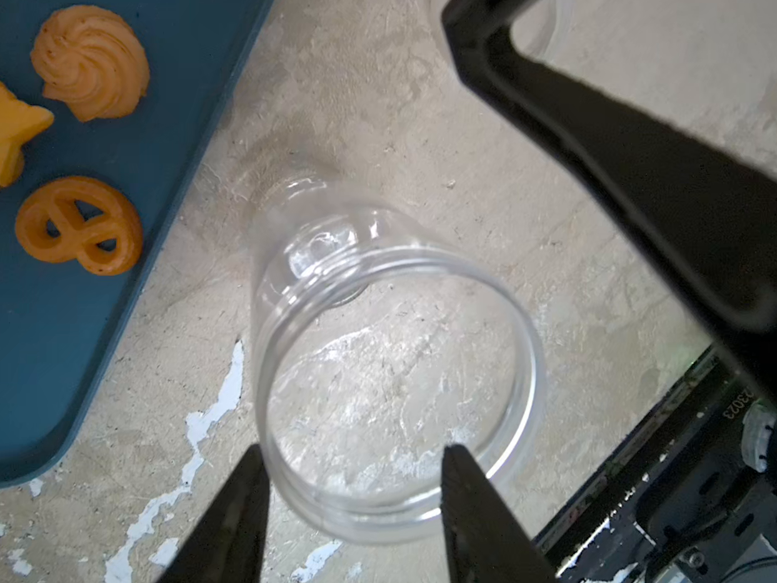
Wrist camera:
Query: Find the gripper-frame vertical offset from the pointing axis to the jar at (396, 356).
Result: Down 60 mm
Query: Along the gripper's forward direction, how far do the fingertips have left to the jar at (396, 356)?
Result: 102 mm
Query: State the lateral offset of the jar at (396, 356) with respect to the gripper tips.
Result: Right 20 mm
